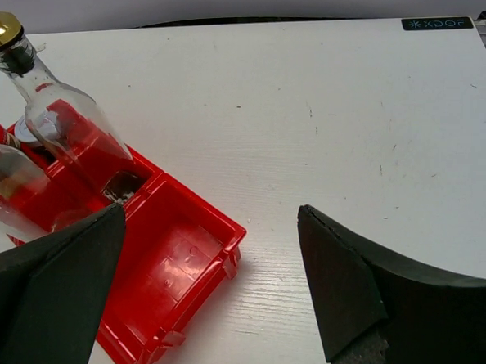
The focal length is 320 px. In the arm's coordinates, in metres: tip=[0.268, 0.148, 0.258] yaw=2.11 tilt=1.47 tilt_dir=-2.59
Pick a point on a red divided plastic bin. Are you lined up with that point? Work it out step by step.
Red divided plastic bin: at (179, 253)
Going straight down, the gripper lands at: (252, 312)
Error right in the image ~ -0.087 m
Error up in the image ~ 0.072 m
Image right, in the arm's axes = (cos(yaw), sin(yaw)) = (cos(2.11), sin(2.11)) = (-0.513, 0.858)
Image up, in the arm's axes = (-sin(yaw), cos(yaw)) = (-0.858, -0.513)
Move = error right * image right + error up * image up = -0.087 * (-0.513, 0.858) + 0.072 * (-0.858, -0.513) = (-0.017, -0.112) m
Goal = tip + move = (0.268, 0.148) + (-0.017, -0.112) = (0.251, 0.036) m
Distance to move = sqrt((-0.017)**2 + (-0.112)**2) = 0.113 m
Lined up (within 0.02 m)? 0.113 >= 0.02, so no
